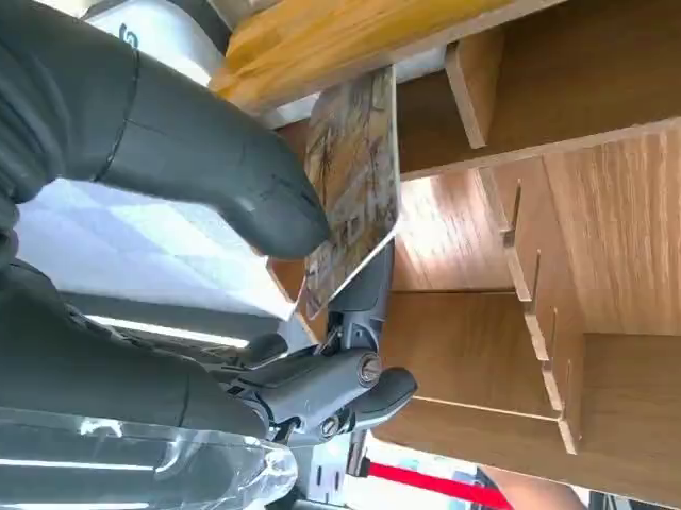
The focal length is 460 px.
Q1. Going by depth from the camera, is the point at x=630, y=481 the nearer one relative to the point at x=402, y=336?
A1. Yes

Q2. Find the distance between the point at x=665, y=247 and the camera. Give it in inches. Number only.
A2. 6.6

Q3. In three-dimensional space, how far apart are the point at x=598, y=329 and the point at x=479, y=375? Give it in inches. Number only.
A3. 2.4

Q4. distance from camera to the point at x=521, y=363? Give it in inches. Number only.
A4. 7.8

Q5. The point at x=479, y=375 — depth? Give it in inches. Number only.
A5. 8.0

Q6. How far does the point at x=680, y=392 lie from the point of view of this shot? Give it in inches. Number only.
A6. 7.3

Q7. Distance of the point at x=402, y=336 relative to the point at x=665, y=247? Give it in inches. Number only.
A7. 4.6

